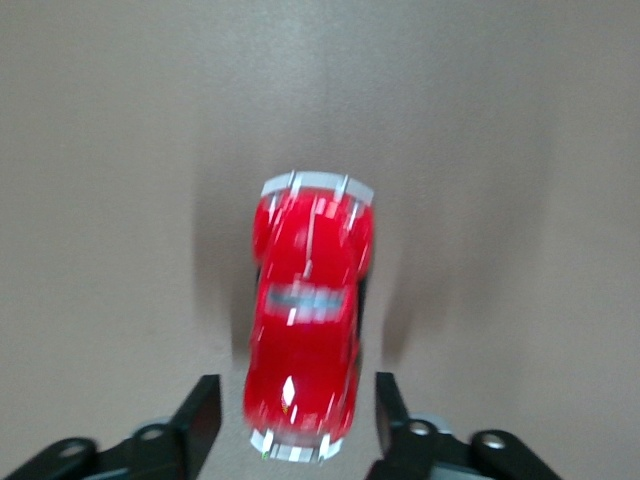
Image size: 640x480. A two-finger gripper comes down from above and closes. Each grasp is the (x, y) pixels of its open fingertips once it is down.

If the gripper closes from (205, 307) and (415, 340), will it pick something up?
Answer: Yes

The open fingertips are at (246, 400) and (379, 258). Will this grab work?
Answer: No

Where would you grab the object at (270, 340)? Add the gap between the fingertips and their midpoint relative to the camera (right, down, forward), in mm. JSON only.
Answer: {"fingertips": [[232, 309], [382, 319]], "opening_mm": 60, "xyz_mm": [-6, 28, 154]}

